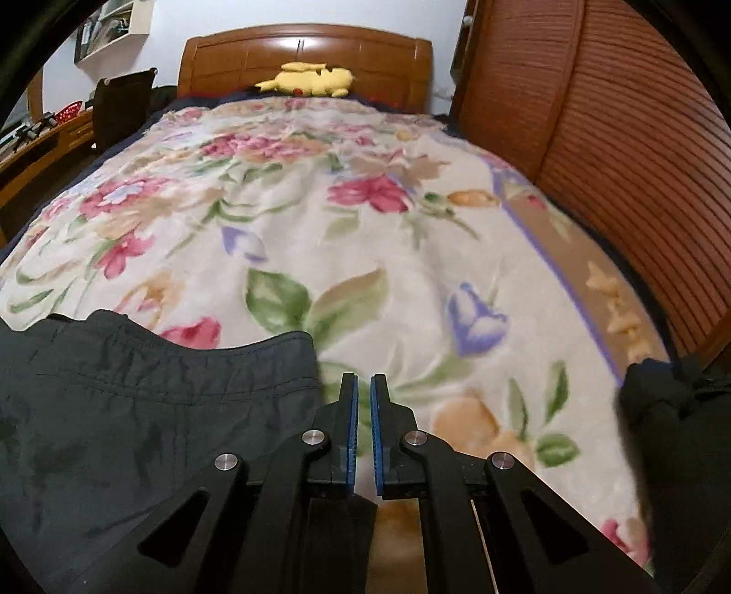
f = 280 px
From the viewpoint of this photo, the spot at (334, 534) is 12.0 centimetres away.
From the viewpoint of this photo, the spot at (118, 325) is 18.6 centimetres away.
From the viewpoint of this photo, the spot at (157, 339) is 19.2 centimetres away.
From the viewpoint of this photo, the spot at (167, 491) is 11.2 centimetres away.
From the viewpoint of this photo, the spot at (390, 337) is 23.0 centimetres away.
